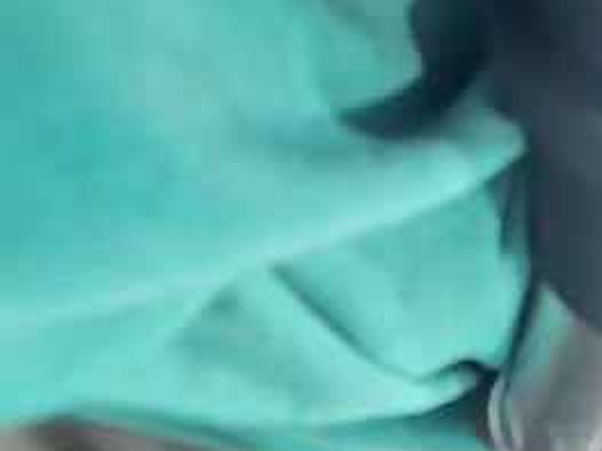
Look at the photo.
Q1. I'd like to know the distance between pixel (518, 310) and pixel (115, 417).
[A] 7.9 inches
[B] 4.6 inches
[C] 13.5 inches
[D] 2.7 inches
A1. [D] 2.7 inches

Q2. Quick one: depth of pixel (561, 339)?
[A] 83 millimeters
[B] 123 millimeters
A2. [B] 123 millimeters

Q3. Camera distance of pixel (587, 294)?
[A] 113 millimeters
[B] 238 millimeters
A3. [A] 113 millimeters

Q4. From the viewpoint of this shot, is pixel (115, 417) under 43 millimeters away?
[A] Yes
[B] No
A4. [B] No

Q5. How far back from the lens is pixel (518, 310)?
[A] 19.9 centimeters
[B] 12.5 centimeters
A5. [B] 12.5 centimeters

